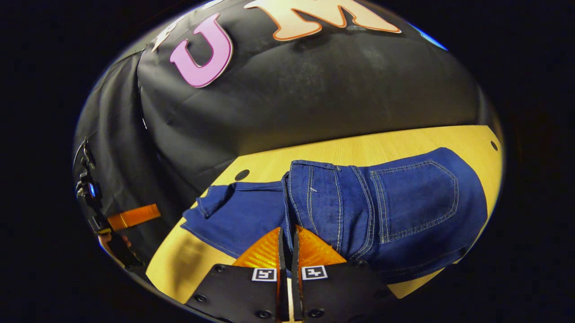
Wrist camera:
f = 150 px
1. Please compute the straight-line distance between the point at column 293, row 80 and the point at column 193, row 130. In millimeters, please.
464 mm
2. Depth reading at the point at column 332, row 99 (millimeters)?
336 mm
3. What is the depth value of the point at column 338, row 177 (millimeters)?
202 mm
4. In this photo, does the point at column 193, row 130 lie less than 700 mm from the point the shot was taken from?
yes
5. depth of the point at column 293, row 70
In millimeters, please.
296 mm
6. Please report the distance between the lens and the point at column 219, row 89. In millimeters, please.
360 mm
